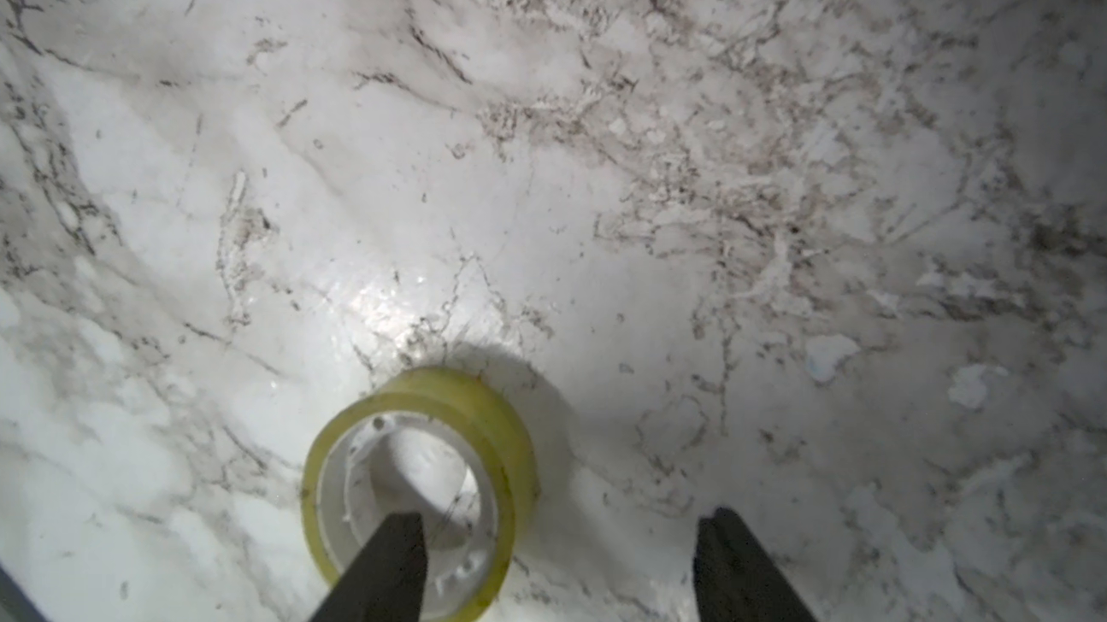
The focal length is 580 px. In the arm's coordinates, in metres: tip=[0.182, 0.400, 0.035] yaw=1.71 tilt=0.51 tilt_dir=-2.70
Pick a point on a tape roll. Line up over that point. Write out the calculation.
Tape roll: pixel (384, 454)
Spot straight below the gripper: (584, 495)
Error right in the picture ≈ -0.043 m
Error up in the picture ≈ 0.006 m
Picture right, in the arm's axes = (cos(yaw), sin(yaw)) = (cos(1.71), sin(1.71)) = (-0.139, 0.990)
Picture up, in the arm's axes = (-sin(yaw), cos(yaw)) = (-0.990, -0.139)
Move = error right · picture right + error up · picture up = -0.043 · (-0.139, 0.990) + 0.006 · (-0.990, -0.139) = (0.000, -0.043) m
New position = tip + move = (0.182, 0.400) + (0.000, -0.043) = (0.182, 0.357) m
Distance to move = √(0.000² + (-0.043)²) = 0.043 m
Lined up already (within 0.02 m)? 0.043 ≥ 0.02, so no
